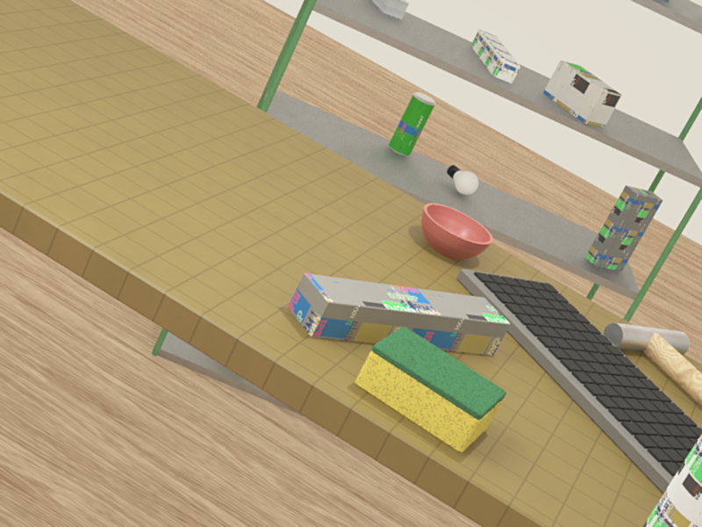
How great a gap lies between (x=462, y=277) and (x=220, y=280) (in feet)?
1.071

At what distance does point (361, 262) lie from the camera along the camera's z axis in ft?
4.463

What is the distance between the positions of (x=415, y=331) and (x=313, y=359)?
0.129 metres

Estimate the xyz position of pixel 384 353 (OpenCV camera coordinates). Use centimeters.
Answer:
(2.7, 7.1, 110.7)

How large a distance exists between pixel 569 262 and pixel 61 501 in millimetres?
1140

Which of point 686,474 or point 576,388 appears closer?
point 686,474

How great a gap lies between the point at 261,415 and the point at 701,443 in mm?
1994

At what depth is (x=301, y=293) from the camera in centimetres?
118.2

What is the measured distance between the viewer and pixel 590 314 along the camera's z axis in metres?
1.516

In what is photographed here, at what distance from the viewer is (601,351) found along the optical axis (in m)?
1.382

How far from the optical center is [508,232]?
9.487ft

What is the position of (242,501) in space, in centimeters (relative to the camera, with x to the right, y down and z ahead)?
(-20.5, 45.1, 265.3)

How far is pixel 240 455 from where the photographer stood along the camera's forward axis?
2.795 m

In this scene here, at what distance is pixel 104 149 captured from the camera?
1.327 metres

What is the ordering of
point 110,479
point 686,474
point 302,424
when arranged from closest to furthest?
1. point 686,474
2. point 110,479
3. point 302,424

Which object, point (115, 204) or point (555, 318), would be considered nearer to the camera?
point (115, 204)

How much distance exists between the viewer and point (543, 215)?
3104mm
